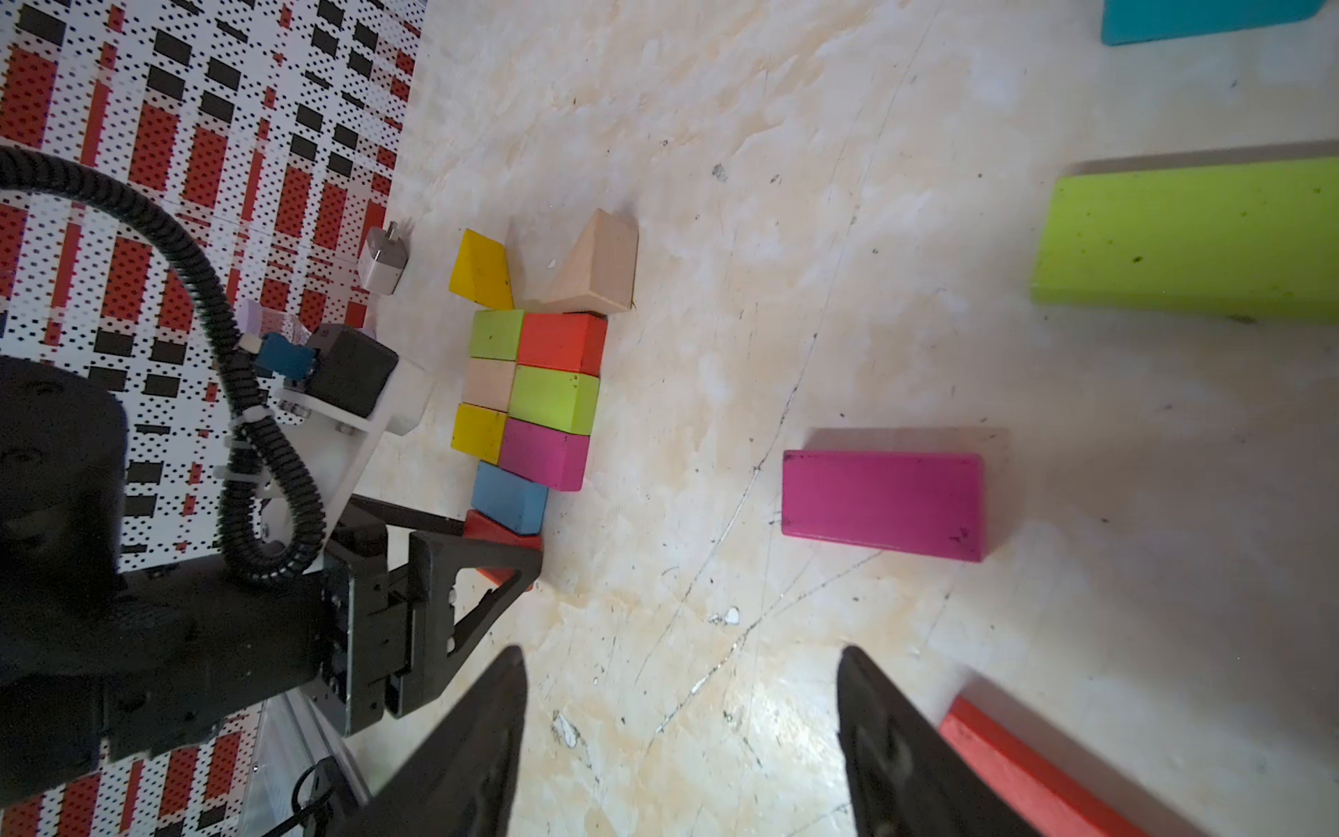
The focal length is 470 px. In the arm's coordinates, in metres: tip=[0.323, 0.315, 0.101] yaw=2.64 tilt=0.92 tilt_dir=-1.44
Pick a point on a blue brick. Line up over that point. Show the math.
Blue brick: pixel (509, 498)
Spot straight below the gripper: (835, 618)
Gap right in the image: about -0.182 m
Gap up in the image: about 0.044 m
Image right, in the arm's axes = (cos(yaw), sin(yaw)) = (cos(2.64), sin(2.64)) = (-0.877, 0.481)
Image up, in the arm's axes = (-sin(yaw), cos(yaw)) = (-0.481, -0.877)
Move = gap right * image right + gap up * image up = -0.182 * (-0.877, 0.481) + 0.044 * (-0.481, -0.877) = (0.138, -0.126) m
New position = tip + move = (0.323, 0.315) + (0.138, -0.126) = (0.461, 0.189) m
Distance to move = sqrt(0.138^2 + (-0.126)^2) = 0.187 m
Lined up to begin with (within 0.02 m)? 0.187 >= 0.02, so no
